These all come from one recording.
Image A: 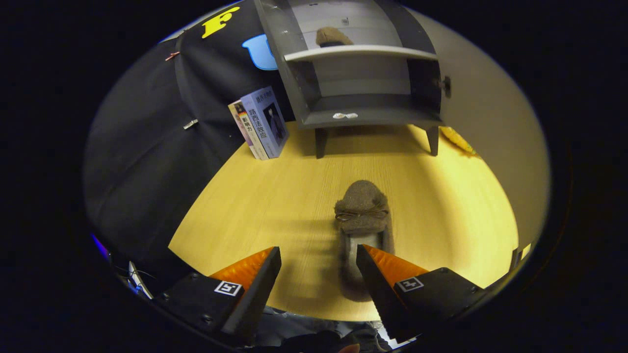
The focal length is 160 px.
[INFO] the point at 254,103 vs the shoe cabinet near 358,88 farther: the shoe cabinet near 358,88
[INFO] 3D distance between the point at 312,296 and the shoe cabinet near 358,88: 68.4 centimetres
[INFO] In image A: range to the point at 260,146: 47.5 centimetres
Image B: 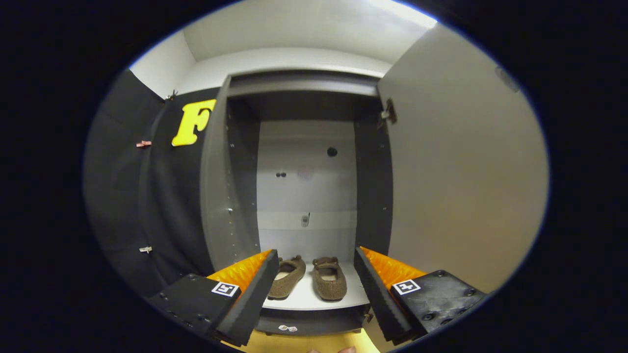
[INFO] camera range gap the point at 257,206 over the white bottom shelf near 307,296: 22.8 centimetres
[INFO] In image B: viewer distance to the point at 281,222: 55.5 centimetres
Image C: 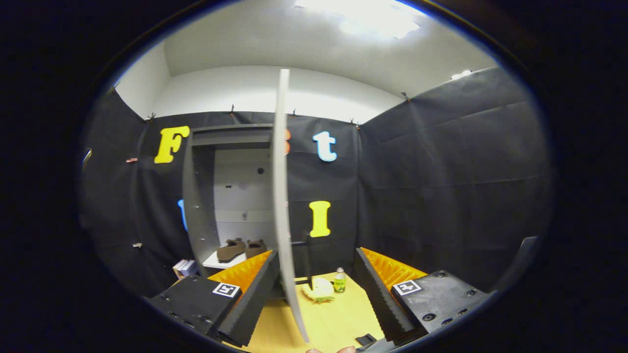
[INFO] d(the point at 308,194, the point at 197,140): 94.0 centimetres
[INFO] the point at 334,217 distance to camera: 135.9 centimetres
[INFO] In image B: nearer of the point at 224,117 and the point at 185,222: the point at 224,117
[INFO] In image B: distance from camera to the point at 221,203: 29.5 centimetres
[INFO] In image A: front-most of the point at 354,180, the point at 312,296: the point at 312,296
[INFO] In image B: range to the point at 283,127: 57.1 centimetres
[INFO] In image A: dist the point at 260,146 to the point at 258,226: 29.3 centimetres
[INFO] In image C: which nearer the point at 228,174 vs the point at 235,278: the point at 235,278
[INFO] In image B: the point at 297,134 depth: 57.6 centimetres
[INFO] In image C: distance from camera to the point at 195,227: 49.0 centimetres
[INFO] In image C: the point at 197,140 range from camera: 47.4 centimetres
